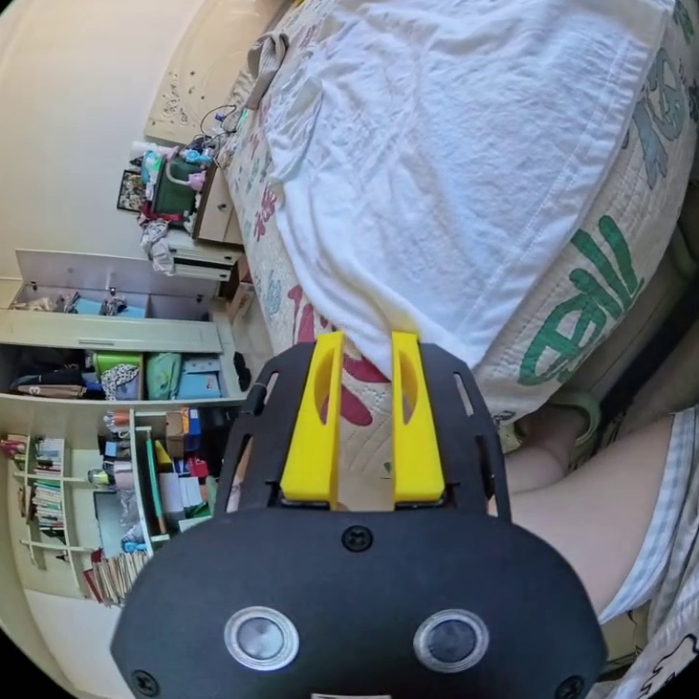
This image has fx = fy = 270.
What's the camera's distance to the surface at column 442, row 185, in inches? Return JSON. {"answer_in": 5.4}
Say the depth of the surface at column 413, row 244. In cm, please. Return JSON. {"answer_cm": 15.6}
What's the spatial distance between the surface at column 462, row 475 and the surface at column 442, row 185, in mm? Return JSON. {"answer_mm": 155}
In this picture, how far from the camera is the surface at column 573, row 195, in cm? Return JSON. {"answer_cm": 9.5}
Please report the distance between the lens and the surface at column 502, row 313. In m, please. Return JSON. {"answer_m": 0.133}
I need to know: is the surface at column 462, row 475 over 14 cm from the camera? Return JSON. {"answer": false}
